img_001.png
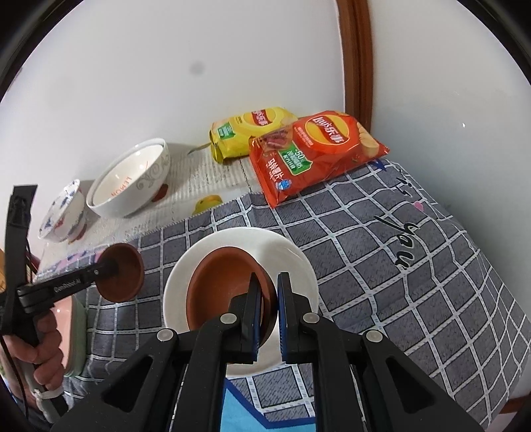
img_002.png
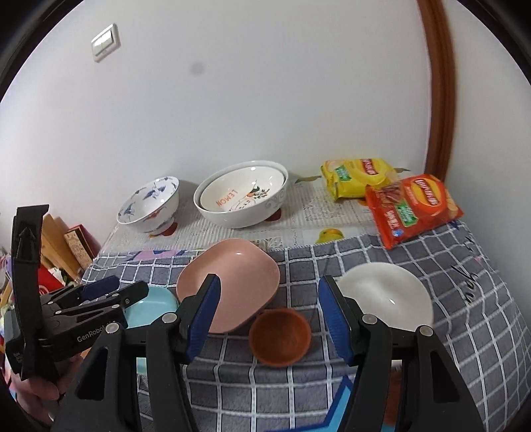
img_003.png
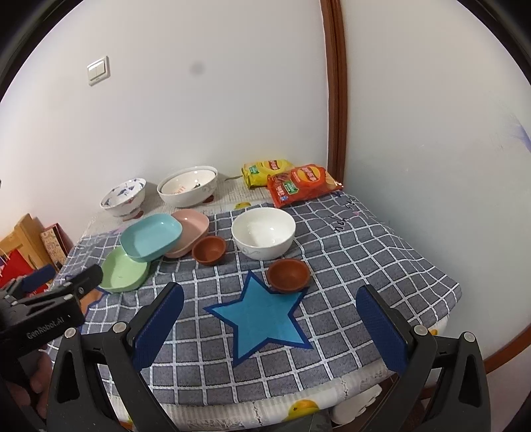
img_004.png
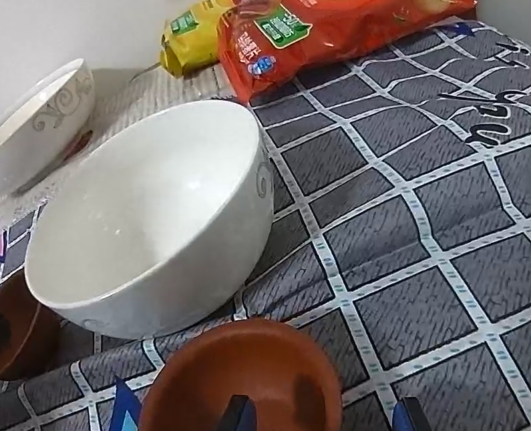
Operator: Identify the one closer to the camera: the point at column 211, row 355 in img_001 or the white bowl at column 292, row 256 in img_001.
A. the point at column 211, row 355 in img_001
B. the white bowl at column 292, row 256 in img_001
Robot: A. the point at column 211, row 355 in img_001
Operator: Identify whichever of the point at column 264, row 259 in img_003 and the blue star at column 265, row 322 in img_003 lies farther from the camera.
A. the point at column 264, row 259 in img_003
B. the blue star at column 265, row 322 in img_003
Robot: A. the point at column 264, row 259 in img_003
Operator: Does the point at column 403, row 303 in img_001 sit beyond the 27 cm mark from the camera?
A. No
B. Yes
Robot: A. No
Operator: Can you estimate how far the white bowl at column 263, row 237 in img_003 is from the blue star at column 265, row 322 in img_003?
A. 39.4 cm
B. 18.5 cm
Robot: B. 18.5 cm
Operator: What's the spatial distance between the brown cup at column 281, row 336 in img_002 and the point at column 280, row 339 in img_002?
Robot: 0.4 cm
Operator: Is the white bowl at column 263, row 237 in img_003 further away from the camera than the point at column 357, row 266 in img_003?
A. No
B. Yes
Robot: B. Yes
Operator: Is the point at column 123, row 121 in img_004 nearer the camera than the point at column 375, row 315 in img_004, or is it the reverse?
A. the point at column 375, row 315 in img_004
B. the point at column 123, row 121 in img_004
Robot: A. the point at column 375, row 315 in img_004
